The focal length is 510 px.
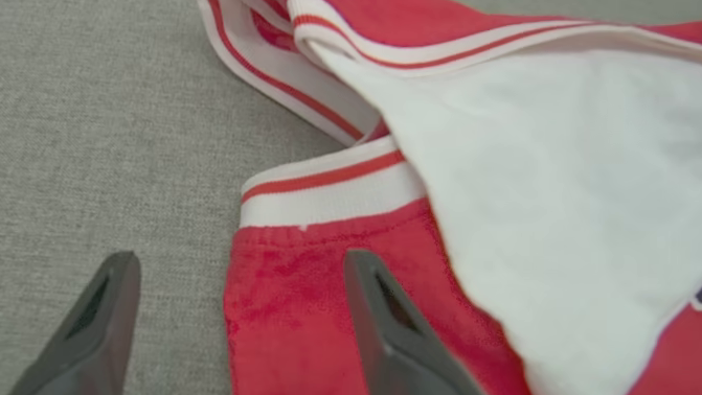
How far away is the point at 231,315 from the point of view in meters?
0.125

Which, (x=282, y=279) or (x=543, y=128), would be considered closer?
(x=282, y=279)

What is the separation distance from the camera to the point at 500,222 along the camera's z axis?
14.4 cm

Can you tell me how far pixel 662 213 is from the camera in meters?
0.172

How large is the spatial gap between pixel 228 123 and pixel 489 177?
85 millimetres

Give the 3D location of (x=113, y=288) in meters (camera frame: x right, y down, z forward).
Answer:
(-0.042, 0.016, 0.084)

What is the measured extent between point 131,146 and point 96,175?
0.016m

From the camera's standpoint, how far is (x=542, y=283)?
140 millimetres

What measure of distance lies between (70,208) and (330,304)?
8.1 cm

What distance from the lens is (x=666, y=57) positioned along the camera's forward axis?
0.193 m

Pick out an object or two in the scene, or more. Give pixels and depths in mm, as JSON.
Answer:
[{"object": "white sleeve", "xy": [579, 227], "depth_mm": 158}]

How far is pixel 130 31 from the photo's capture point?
19.9 cm

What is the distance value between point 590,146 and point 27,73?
192mm

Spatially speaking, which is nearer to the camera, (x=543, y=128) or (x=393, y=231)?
(x=393, y=231)

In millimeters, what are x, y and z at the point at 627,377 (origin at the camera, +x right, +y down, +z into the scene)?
(67, 45, 135)

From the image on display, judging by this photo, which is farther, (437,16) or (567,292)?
(437,16)

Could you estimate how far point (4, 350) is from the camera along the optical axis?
11.1cm

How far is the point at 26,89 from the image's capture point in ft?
0.547
